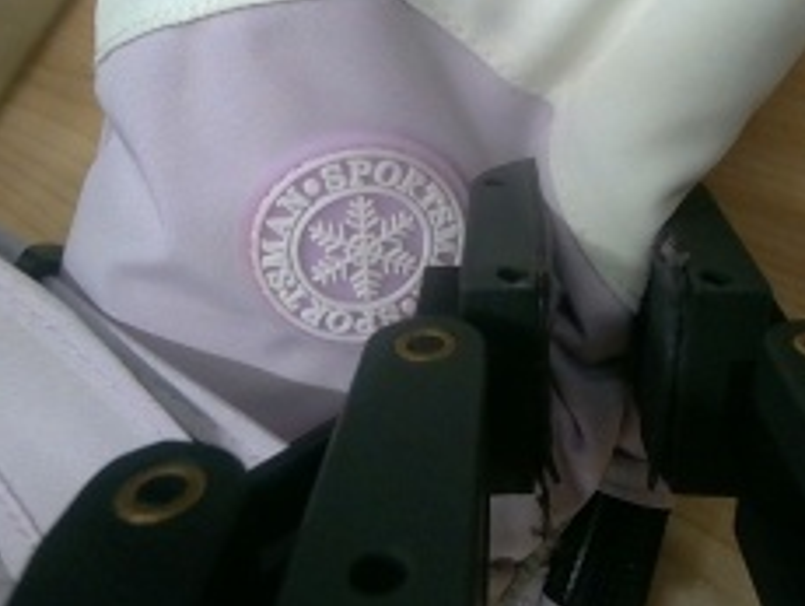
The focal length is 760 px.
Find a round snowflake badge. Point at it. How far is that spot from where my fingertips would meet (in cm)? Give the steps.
Where the fingertips would meet: pixel (566, 236), depth ≈ 11.2 cm
Round snowflake badge: pixel (358, 246), depth ≈ 8.9 cm
Ahead = object depth − fingertip depth = 8.9 − 11.2 = -2.3 cm
Right of the fingertips ≈ -2.6 cm
Down from the fingertips ≈ 0.0 cm
Total distance = √(ahead² + right² + down²) = √((-2.3)² + (-2.6)² + 0.0²) = 3.5 cm
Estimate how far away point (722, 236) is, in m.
0.086
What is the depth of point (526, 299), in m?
0.074
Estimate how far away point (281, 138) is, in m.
0.085
